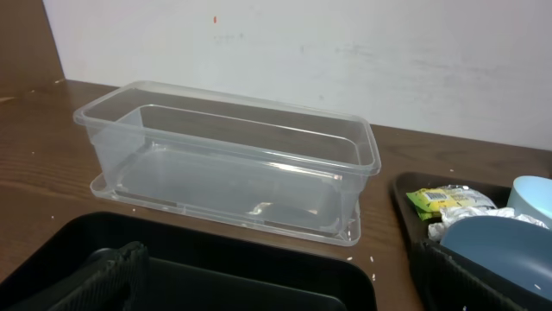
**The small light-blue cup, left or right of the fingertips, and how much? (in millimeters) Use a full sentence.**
Taken left-right from the claw, the small light-blue cup is located 311mm right.

